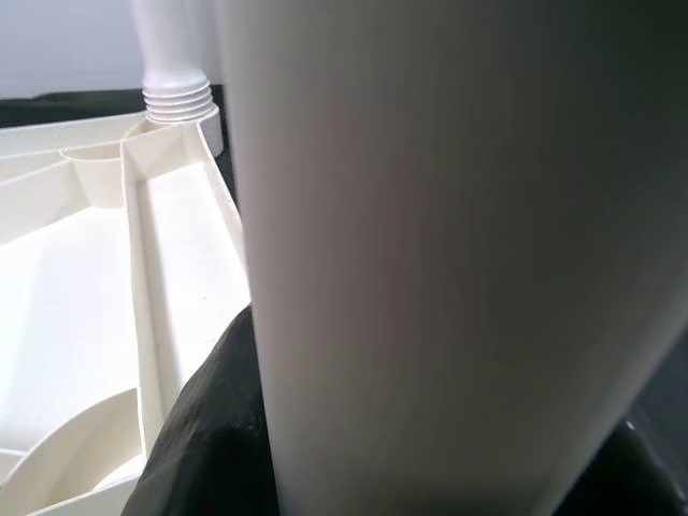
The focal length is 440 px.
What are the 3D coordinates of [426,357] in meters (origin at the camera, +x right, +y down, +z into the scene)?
(0.010, 0.013, 0.053)

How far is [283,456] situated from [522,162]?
1.92 inches

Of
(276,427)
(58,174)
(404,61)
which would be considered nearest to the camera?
(404,61)

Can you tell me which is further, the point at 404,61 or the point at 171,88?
the point at 171,88

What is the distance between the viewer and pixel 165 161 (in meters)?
0.399

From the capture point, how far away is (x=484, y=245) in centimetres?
4.5

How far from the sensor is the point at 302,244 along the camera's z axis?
0.050 meters

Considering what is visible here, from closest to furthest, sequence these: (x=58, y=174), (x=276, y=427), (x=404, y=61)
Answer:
(x=404, y=61)
(x=276, y=427)
(x=58, y=174)

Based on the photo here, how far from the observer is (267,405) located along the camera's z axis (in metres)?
0.061

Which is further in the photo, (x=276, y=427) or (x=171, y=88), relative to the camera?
(x=171, y=88)

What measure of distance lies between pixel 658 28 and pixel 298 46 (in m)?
0.031

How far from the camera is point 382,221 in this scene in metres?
0.045

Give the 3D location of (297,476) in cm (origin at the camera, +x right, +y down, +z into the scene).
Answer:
(-0.7, 3.1, 6.1)

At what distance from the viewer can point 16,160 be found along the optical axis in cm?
33.7

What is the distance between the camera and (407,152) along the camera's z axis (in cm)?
4.2

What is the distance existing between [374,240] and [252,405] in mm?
30

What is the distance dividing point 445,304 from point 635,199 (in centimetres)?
2.2

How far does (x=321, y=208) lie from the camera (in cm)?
4.6

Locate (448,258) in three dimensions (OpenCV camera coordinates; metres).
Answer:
(0.011, 0.001, 0.046)

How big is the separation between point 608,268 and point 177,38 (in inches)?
17.11

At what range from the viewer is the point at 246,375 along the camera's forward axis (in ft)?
0.203
